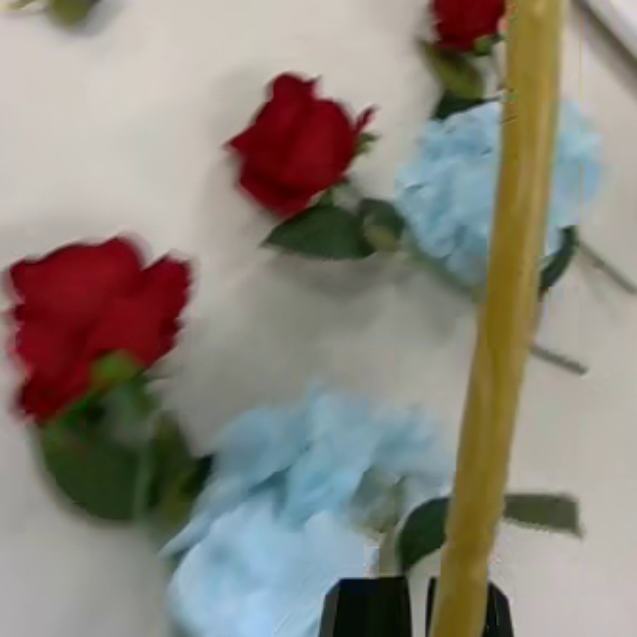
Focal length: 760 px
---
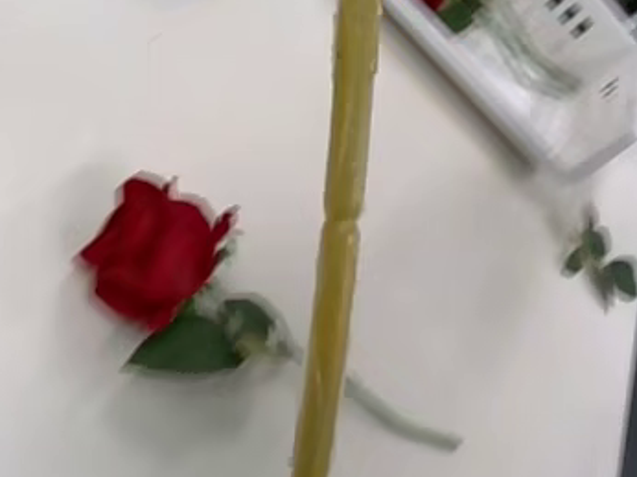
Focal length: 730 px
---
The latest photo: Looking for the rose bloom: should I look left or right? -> left
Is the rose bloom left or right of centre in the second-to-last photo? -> right
